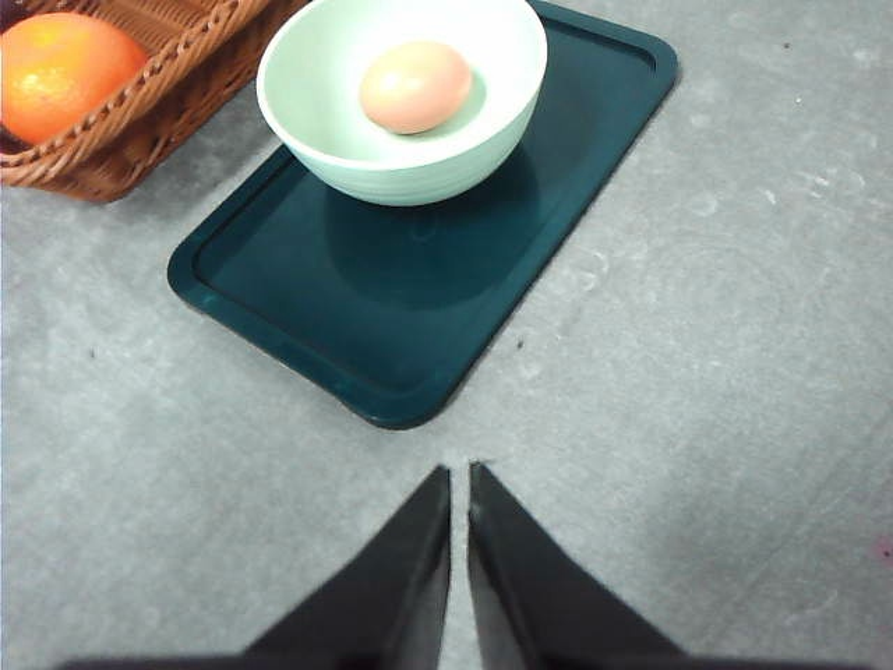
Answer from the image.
- Measure the width of the egg from the image. (Unit: cm)
- 5.7 cm
- How far off is the egg from whoever took this picture (cm)?
- 30.4 cm
